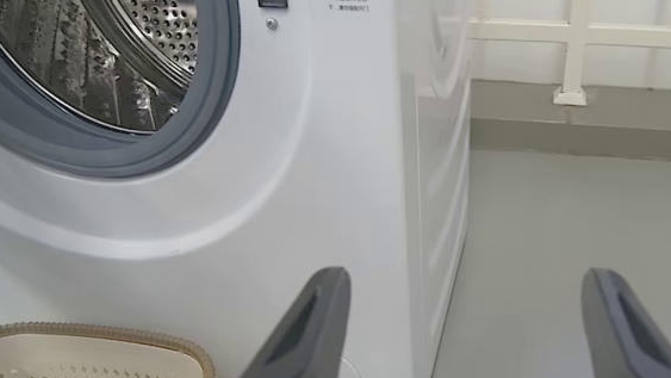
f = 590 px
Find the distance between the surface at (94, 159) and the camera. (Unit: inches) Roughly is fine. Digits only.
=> 22
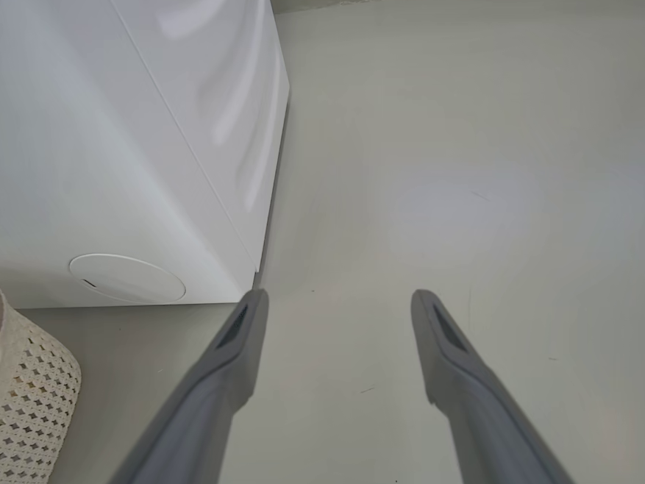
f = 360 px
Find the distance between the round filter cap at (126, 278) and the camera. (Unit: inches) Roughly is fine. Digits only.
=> 14
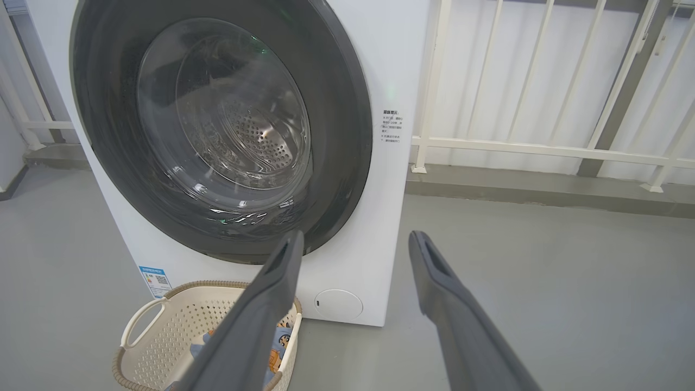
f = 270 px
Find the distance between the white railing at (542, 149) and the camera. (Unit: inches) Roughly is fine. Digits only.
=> 46
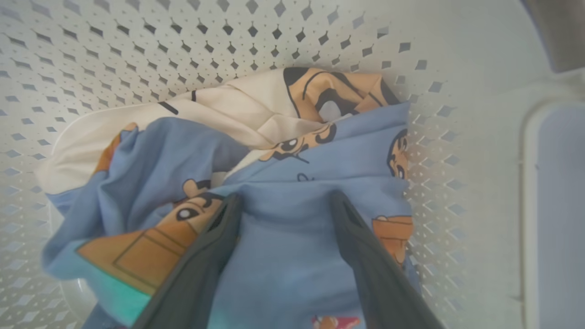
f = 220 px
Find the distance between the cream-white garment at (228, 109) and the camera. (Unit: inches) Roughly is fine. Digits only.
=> 5
